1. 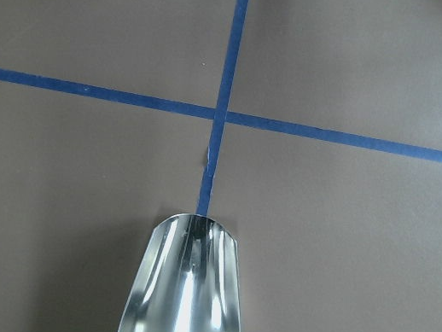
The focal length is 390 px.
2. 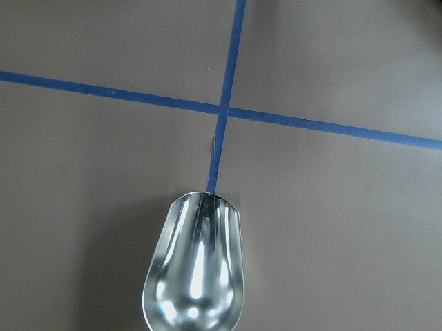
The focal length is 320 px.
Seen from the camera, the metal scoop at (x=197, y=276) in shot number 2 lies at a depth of 31.6 centimeters.
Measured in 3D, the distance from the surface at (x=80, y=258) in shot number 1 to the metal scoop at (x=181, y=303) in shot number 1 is 9.7 centimeters.
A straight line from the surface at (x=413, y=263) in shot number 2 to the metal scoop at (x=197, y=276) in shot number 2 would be 23.5 centimeters long.
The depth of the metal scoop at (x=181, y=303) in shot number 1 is 32.0 centimeters.
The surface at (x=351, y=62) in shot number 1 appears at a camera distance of 35.0 centimeters.
